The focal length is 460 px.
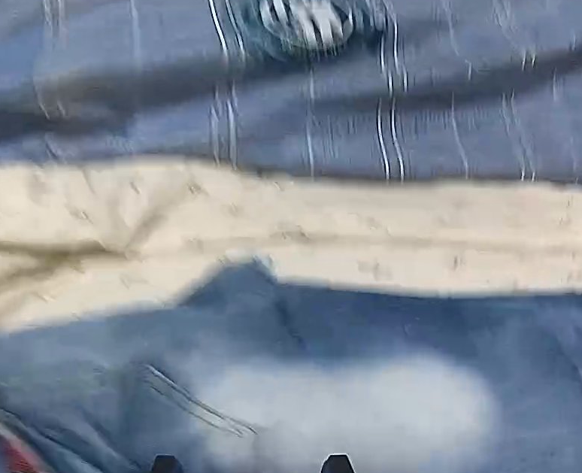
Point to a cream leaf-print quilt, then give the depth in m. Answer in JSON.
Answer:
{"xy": [175, 225], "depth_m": 0.369}

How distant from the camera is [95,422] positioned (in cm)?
18.0

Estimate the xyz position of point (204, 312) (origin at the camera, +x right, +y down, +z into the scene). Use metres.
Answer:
(-0.049, 0.043, 0.258)

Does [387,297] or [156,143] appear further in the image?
[156,143]

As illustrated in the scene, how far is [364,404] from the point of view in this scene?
0.22m

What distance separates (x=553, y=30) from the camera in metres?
0.46

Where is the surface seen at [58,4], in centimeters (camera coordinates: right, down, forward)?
(-21.5, -24.6, 37.8)

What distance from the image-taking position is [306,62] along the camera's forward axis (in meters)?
0.41

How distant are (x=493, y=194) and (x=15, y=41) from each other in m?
0.50

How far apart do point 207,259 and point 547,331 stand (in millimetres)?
245

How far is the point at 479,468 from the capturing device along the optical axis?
0.19 meters

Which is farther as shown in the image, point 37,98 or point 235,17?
point 235,17

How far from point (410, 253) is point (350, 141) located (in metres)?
0.13

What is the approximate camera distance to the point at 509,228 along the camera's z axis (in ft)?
1.33

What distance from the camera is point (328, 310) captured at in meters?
0.28

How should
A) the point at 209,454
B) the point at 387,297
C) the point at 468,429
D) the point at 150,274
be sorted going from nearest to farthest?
the point at 209,454 → the point at 468,429 → the point at 387,297 → the point at 150,274

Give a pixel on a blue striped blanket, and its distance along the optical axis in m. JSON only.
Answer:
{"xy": [250, 59], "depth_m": 0.394}

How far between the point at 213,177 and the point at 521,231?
291mm

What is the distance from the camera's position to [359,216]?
0.39 meters
